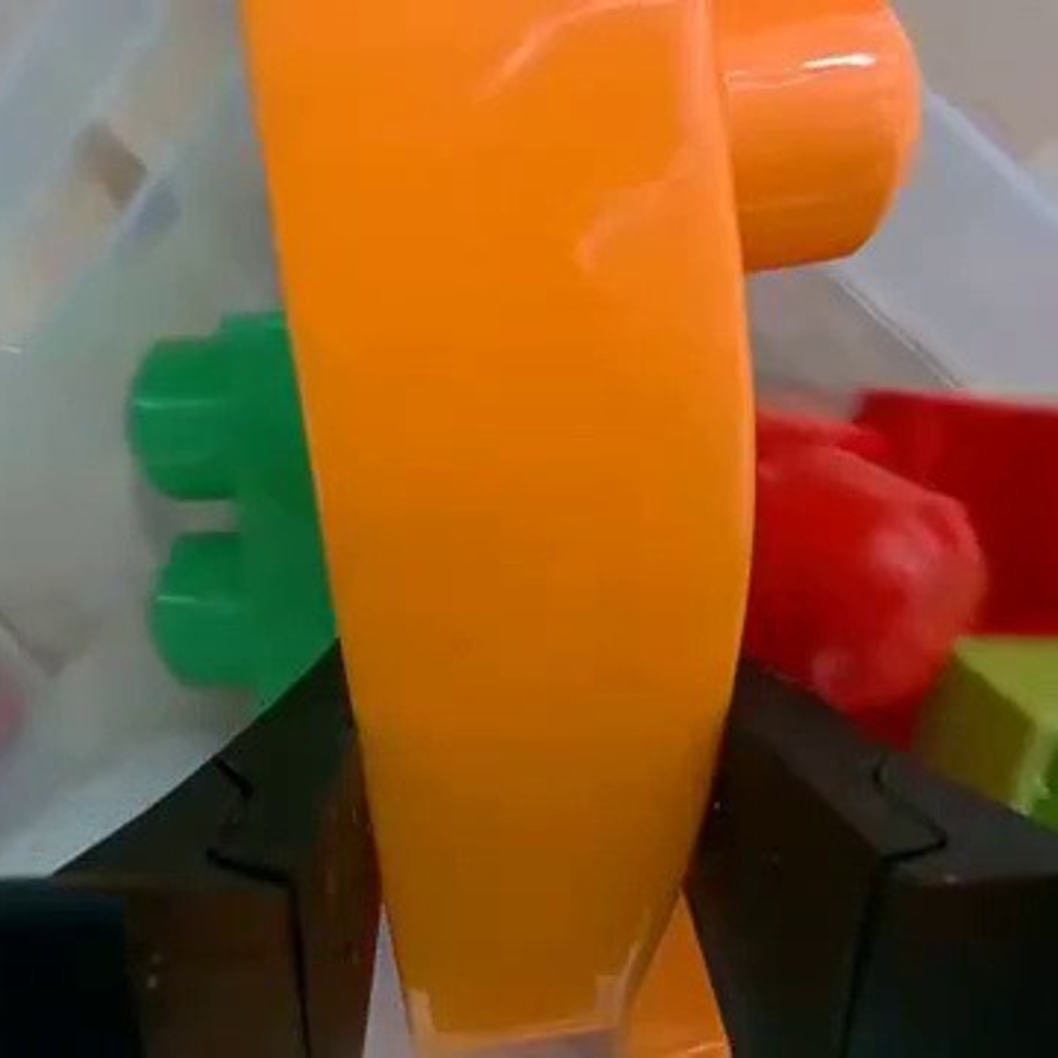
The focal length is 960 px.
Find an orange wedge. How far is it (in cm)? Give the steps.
Position in the image: (527, 442)
Endpoints: (327, 544), (751, 483)
Apparent span = √((751 - 327)² + (544 - 483)²) = 428 px
Physical span ≈ 3.6 cm
Depth = focal length × physical span / apparent span = 960 × 3.6 / 428 = 8.1 cm
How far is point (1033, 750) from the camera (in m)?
0.096
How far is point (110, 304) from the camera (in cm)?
17.7
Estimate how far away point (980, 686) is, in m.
0.105
